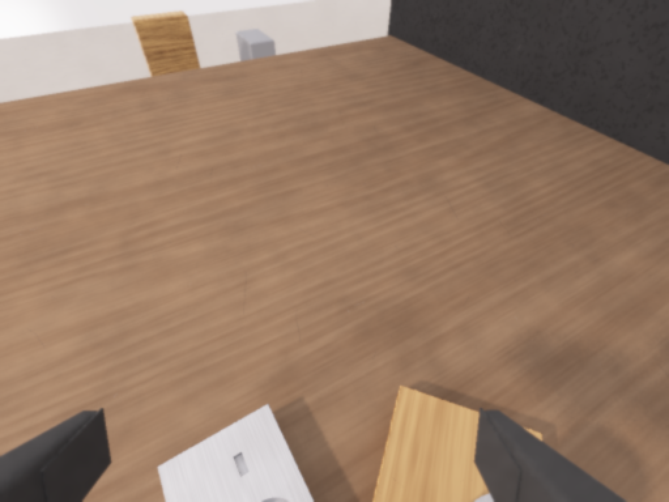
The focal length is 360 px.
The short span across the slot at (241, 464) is 0.6 centimetres.
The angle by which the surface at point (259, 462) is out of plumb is 90°.
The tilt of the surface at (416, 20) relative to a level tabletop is 90°.
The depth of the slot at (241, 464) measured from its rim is 0.4 centimetres.
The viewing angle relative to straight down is 44°.
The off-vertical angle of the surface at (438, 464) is 90°.
